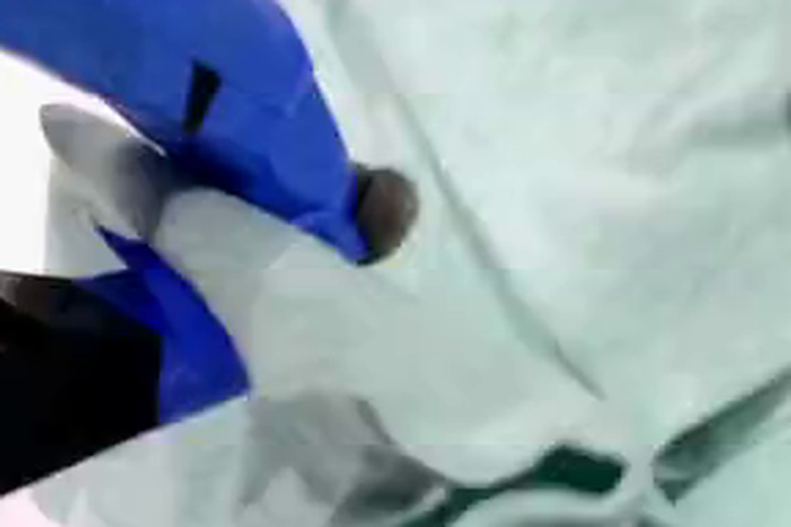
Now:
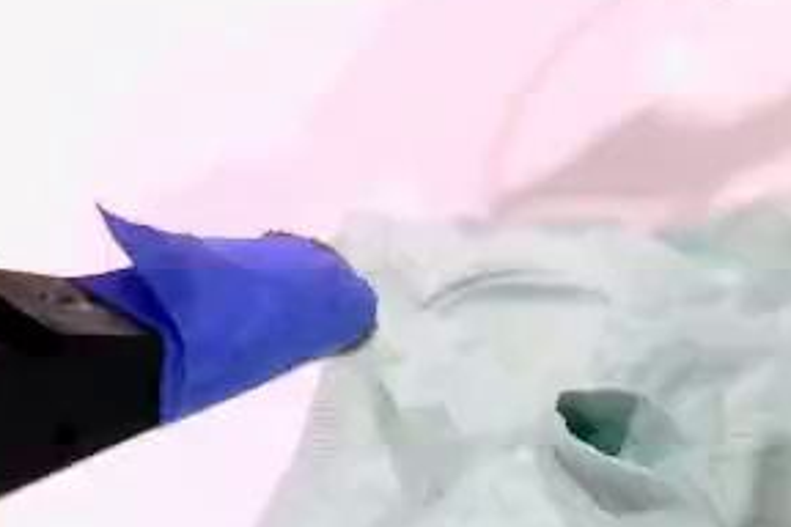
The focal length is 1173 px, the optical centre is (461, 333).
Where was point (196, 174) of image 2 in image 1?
out of view
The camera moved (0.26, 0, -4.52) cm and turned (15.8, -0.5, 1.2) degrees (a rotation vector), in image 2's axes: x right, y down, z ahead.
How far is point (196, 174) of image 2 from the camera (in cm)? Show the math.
Same point in image 1: out of view, so can't triangulate
Depth ≈ 23.8 cm
